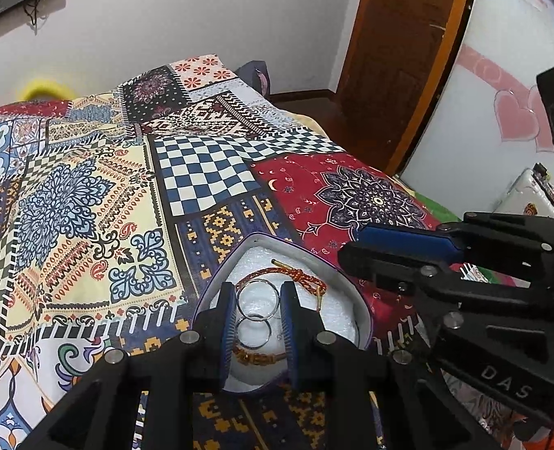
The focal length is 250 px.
the spot at pixel [126, 270]/the spot at pixel [249, 111] closer to camera ... the spot at pixel [126, 270]
the spot at pixel [300, 17] → the spot at pixel [408, 246] length ... 177.0 cm
dist the spot at pixel [157, 242] to the spot at pixel [369, 246] ... 15.1 cm
camera proximity the spot at pixel [369, 246] vs the spot at pixel [157, 242] ... the spot at pixel [369, 246]
the spot at pixel [300, 17] vs the spot at pixel [314, 262] farther ... the spot at pixel [300, 17]
viewer distance to the spot at pixel [408, 246] ... 11.2 cm
estimated 3D distance, the spot at pixel [126, 270] to the spot at pixel [314, 262] ... 13.2 cm
